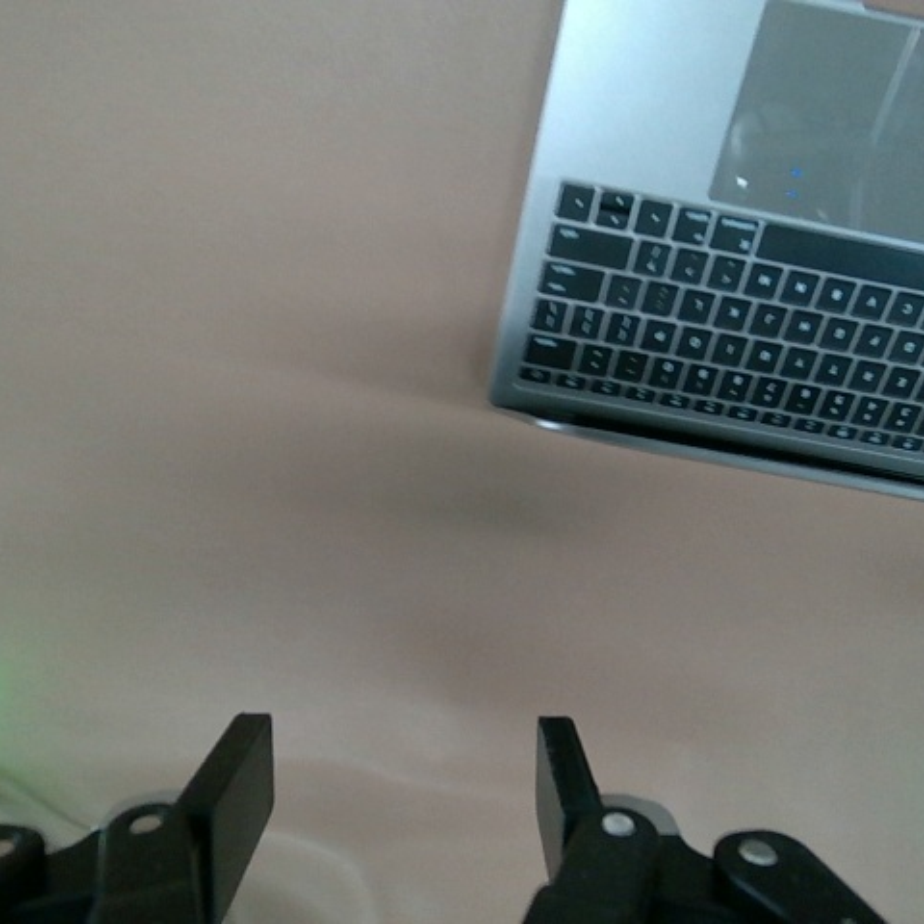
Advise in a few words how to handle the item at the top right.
Gently, without pressing the keys.
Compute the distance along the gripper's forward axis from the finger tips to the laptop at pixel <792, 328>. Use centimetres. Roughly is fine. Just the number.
23
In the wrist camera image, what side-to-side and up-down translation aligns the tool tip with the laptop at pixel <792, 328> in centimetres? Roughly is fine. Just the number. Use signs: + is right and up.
(+18, +12)
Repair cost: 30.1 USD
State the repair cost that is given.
The repair cost is 30.1 USD.
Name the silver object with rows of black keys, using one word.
Laptop
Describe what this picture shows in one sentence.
An open silver laptop with black keys lies partly in view on a plain beige-pink surface, with two black gripper fingers at the bottom edge.
